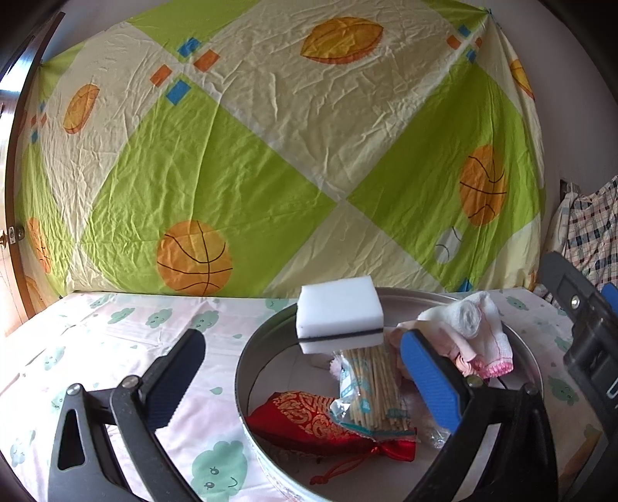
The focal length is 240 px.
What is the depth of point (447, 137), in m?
0.318
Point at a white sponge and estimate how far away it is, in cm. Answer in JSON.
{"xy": [340, 314], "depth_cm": 14.8}
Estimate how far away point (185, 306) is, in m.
0.387
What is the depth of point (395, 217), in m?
0.374
